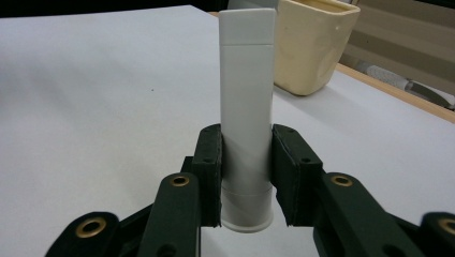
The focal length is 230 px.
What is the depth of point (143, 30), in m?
0.45
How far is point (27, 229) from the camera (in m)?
0.15
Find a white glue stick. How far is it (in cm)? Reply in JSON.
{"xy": [247, 25], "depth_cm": 6.8}
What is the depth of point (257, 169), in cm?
9.0
